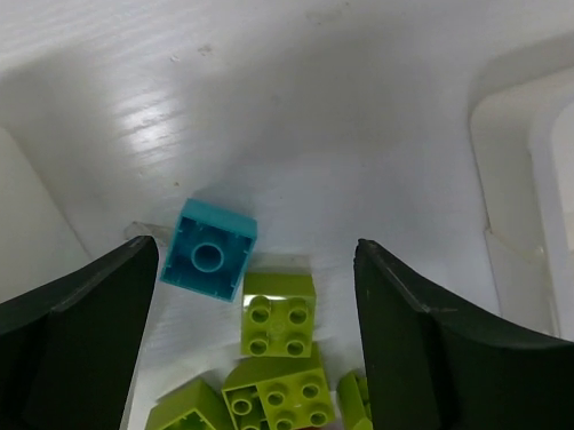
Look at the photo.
Q1. Under 25 centimeters from the camera, the spot at 21,193? Write 1 for yes and 0 for no.
A1. 1

Q2. Give me the depth of the spot at 486,283. I need it in centimetres. Reply in plain English.
A2. The spot at 486,283 sits about 21.6 centimeters away.

Q3. More than 40 centimeters between the camera and the spot at 452,98? Write 1 for yes and 0 for no.
A3. 0

Q4. Compare the depth of the spot at 209,177 and the spot at 439,337. Which is farther? Reply in plain English.
A4. My answer is the spot at 209,177.

Q5. How far away from the viewer does the spot at 29,221 sit? I need it in centimetres. Reply in plain English.
A5. Around 16.5 centimeters.

Q6. Length of the straight line joining the spot at 452,98 and the spot at 29,221? I need it in centimetres. Reply in plain English.
A6. Looks like 17.4 centimeters.

